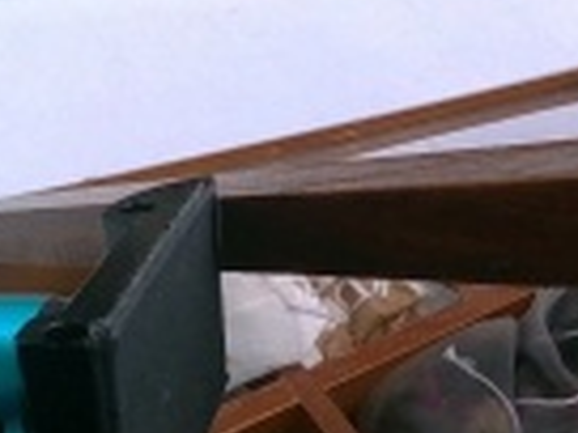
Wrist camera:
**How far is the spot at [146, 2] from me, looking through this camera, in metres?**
0.421

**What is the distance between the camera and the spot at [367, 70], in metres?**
0.427

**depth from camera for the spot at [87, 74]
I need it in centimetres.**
36.9

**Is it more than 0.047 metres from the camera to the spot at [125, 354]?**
Yes

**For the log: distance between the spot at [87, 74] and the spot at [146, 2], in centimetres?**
6.7

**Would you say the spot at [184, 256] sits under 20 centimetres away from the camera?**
Yes

